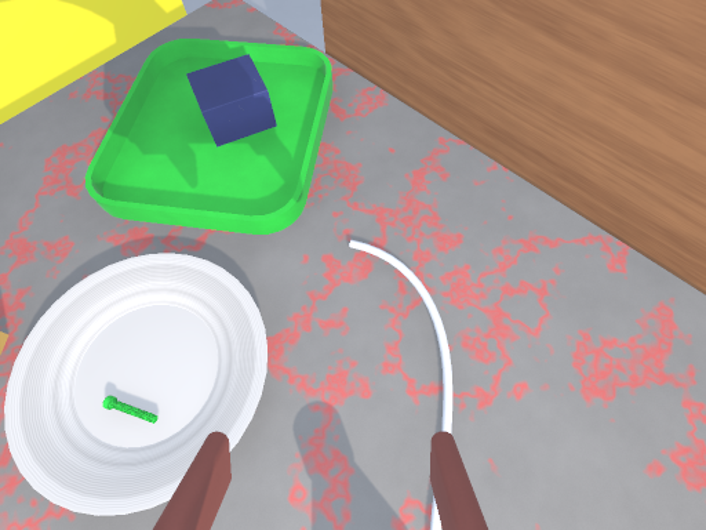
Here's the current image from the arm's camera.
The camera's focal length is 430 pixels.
Operator: So how far away from us is the bolt at [128, 409] in this picture?
Robot: It's 308 millimetres away.
Operator: depth from camera for the plate at [145, 359]
Robot: The plate at [145, 359] sits about 332 millimetres away.
Operator: How far does the camera sit from the box at [232, 100]?
Robot: It's 393 millimetres away.
Operator: Point [628, 261] is how far from the camera?
Robot: About 361 millimetres.
Operator: For point [501, 109] and point [208, 42], how much farther from the camera is the first?
Robot: Just about 106 millimetres.
Operator: please estimate depth for the tray at [189, 162]
Robot: About 420 millimetres.
Operator: What depth would a depth sensor at the camera report for point [368, 440]?
Robot: 304 millimetres from the camera.
Operator: Let me check the distance from point [368, 440] to the plate at [145, 359].
Robot: Around 180 millimetres.
